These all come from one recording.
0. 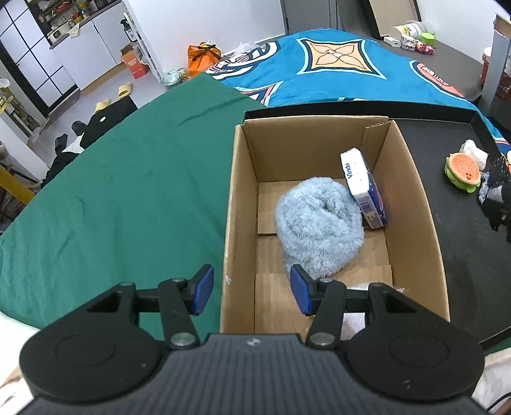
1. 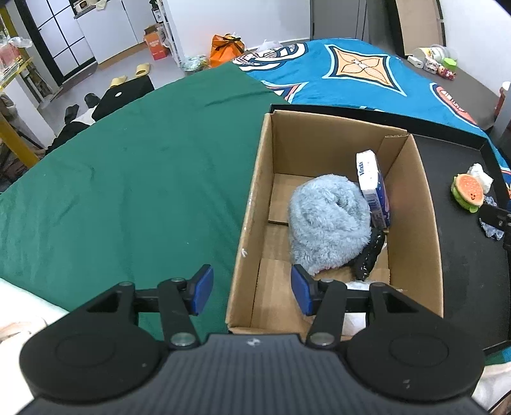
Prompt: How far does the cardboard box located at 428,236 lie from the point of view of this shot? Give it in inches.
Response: 6.4 inches

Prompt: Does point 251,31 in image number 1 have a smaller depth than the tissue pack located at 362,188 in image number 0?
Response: Nope

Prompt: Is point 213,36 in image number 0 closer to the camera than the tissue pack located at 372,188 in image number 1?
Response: Nope

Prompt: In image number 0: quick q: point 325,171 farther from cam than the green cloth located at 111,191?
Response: Nope

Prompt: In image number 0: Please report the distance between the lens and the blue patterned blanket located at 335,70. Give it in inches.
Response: 16.1 inches

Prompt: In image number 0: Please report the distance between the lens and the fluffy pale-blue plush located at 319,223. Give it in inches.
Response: 7.2 inches

